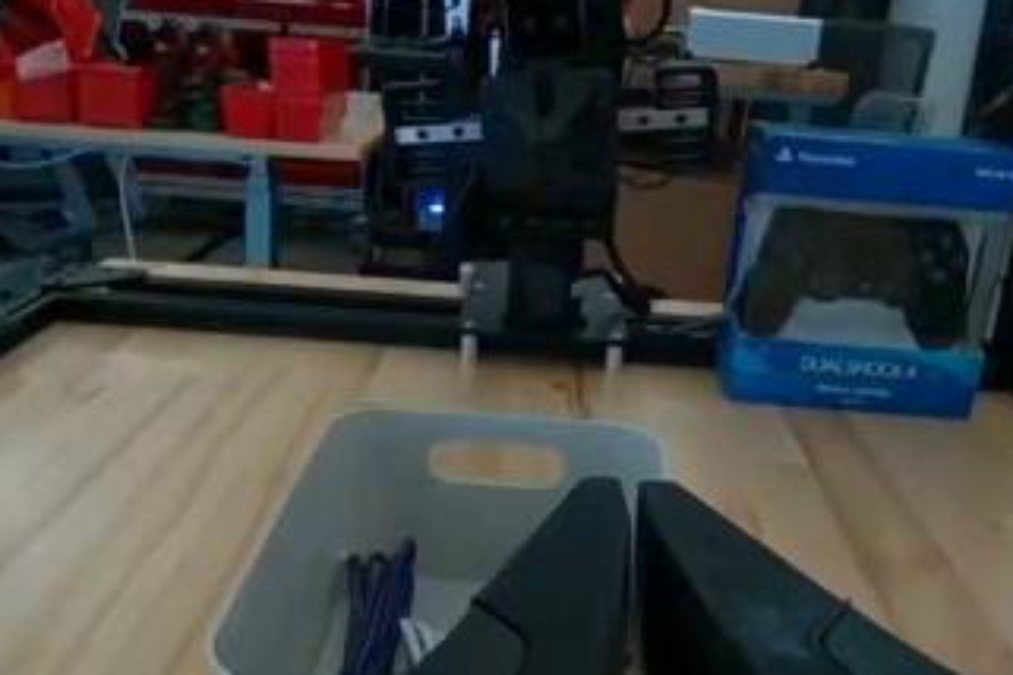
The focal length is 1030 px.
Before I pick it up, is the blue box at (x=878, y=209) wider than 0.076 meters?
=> yes
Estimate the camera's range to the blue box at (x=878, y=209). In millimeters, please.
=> It's about 687 millimeters away.
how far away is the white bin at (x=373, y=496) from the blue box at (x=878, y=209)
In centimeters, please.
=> The distance is about 42 centimeters.
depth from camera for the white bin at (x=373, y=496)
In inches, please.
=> Around 17 inches.
